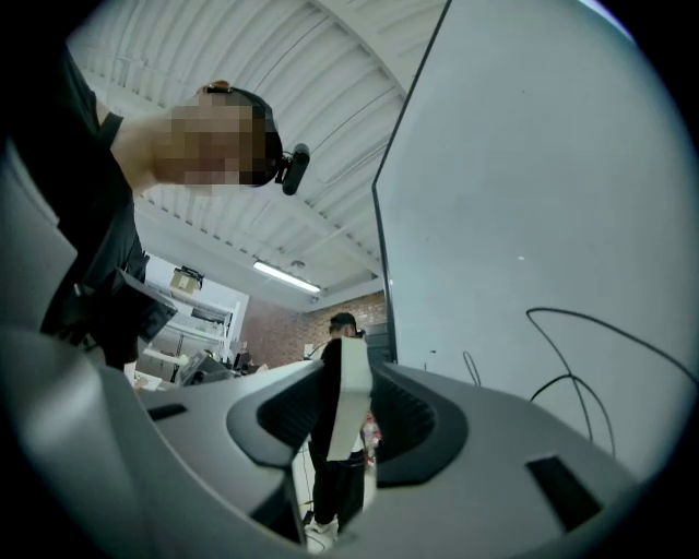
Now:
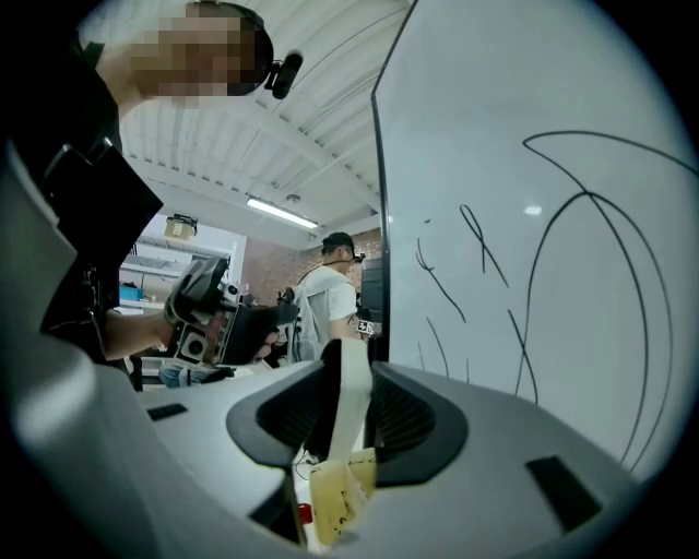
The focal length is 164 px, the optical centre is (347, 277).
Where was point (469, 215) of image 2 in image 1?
[470, 361]
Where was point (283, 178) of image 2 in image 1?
[289, 245]
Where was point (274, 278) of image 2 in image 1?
[274, 339]
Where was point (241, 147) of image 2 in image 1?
[252, 214]
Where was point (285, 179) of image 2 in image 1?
[291, 246]
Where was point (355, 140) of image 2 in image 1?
[356, 212]
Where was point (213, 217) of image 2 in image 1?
[219, 274]
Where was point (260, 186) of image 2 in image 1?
[267, 250]
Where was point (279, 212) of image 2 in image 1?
[283, 276]
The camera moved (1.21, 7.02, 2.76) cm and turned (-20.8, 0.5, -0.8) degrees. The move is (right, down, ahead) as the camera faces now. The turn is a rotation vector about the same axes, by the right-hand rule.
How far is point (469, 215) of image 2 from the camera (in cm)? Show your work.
Match in image 1: (470, 361)
Lens distortion: too large to triangulate
Depth ≈ 9.7 cm
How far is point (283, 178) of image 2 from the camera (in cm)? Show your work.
Match in image 1: (289, 245)
Lens distortion: too large to triangulate
Depth ≈ 211.5 cm
